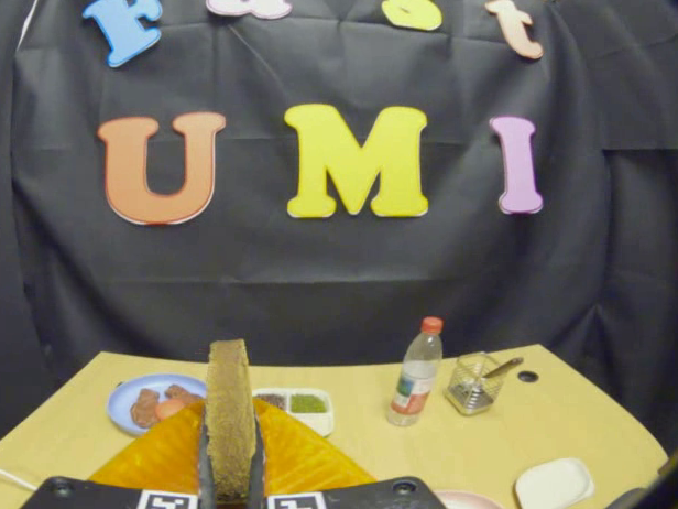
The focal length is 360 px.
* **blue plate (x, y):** 122,407
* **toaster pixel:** not visible
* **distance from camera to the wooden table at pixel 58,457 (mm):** 310
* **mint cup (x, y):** no mint cup visible
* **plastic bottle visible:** yes
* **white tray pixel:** 301,407
